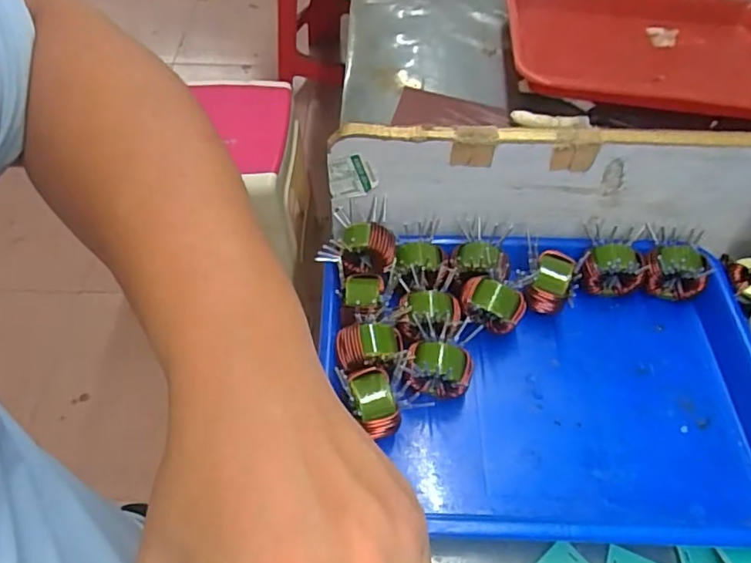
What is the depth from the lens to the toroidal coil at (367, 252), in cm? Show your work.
Opposite edges: (339, 240), (395, 240)
Real size across the line of sight ≈ 4.6 cm
Apparent size = 395 - 339 = 56 px
Focal length ≈ 570 px
Depth = focal length · real size / apparent size = 570 · 4.6 / 56 = 46.8 cm
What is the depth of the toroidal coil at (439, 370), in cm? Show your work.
Opposite edges: (404, 370), (473, 370)
Real size across the line of sight ≈ 5.1 cm
Apparent size = 473 - 404 = 69 px
Depth = focal length · real size / apparent size = 570 · 5.1 / 69 = 42.1 cm
